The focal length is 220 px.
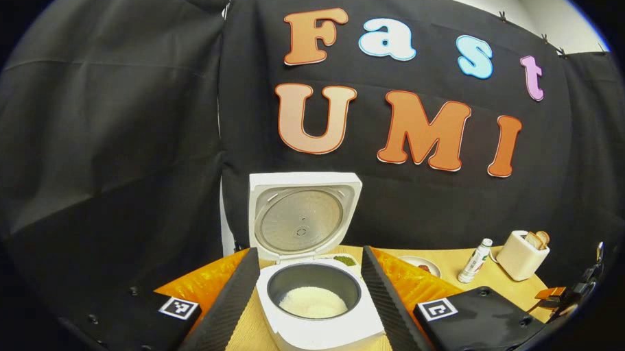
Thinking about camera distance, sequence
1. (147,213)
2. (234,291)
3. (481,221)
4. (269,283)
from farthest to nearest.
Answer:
(481,221) > (147,213) > (269,283) > (234,291)

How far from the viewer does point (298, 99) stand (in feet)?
2.574

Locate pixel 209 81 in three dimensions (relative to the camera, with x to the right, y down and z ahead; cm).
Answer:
(-42.3, -43.0, 74.7)

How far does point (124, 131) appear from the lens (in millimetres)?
423

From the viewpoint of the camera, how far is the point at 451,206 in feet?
2.522

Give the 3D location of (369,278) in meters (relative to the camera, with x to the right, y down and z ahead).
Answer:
(0.038, 0.079, 0.128)

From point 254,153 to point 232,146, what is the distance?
11.0 centimetres

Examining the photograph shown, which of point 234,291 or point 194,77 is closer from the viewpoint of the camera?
point 234,291

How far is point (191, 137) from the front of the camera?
71.7cm

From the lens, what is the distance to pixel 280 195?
372mm

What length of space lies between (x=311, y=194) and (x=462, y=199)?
71.7 centimetres

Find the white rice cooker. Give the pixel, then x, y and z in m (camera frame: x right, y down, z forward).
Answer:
(317, 323), at (0.009, 0.316, 0.321)

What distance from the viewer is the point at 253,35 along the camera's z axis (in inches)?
28.99

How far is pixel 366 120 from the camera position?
0.761 meters

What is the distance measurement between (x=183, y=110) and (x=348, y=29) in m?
0.715

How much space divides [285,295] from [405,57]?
96.3 centimetres

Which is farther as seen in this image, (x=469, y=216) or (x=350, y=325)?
(x=469, y=216)

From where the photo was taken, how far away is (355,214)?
871mm
